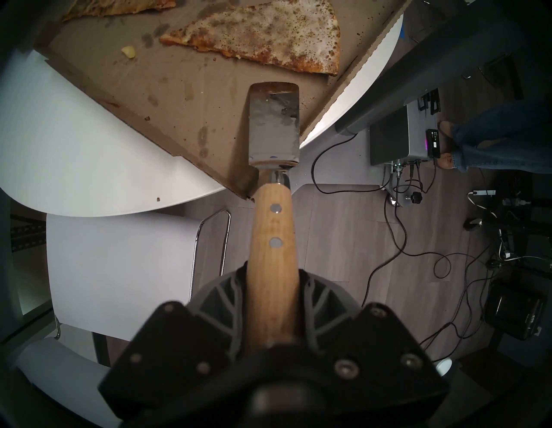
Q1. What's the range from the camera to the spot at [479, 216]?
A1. approximately 46.1 in

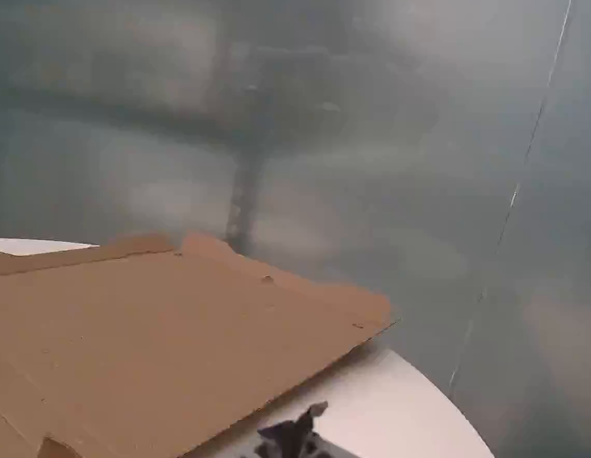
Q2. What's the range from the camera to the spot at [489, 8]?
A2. approximately 29.0 in

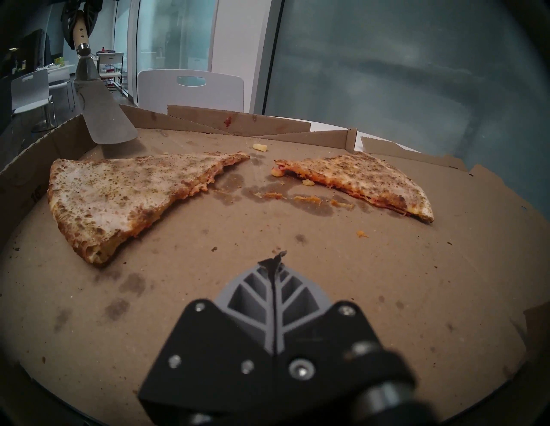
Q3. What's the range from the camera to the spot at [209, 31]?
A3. approximately 53.3 in

